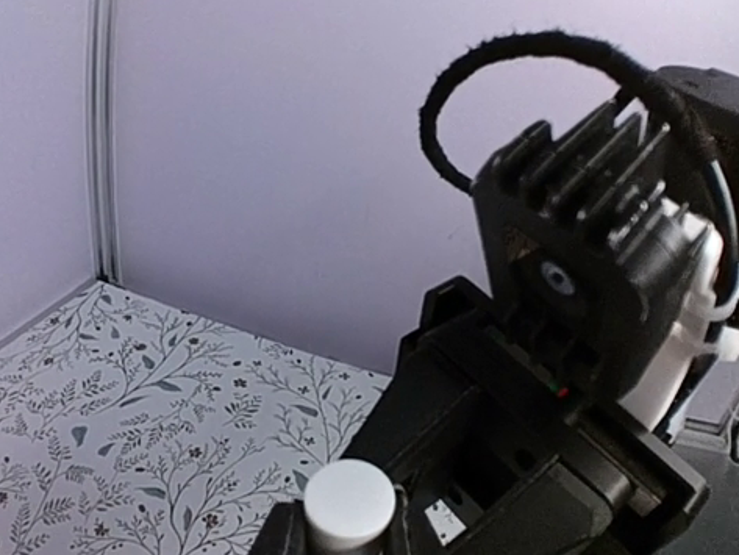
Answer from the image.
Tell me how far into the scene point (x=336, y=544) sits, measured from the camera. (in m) 0.082 m.
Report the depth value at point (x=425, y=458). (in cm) 13.1 cm.
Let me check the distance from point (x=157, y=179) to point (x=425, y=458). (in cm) 71.5 cm.
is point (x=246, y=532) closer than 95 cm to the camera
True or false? True.
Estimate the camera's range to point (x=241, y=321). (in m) 0.801 m.
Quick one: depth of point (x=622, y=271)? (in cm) 6.5 cm.
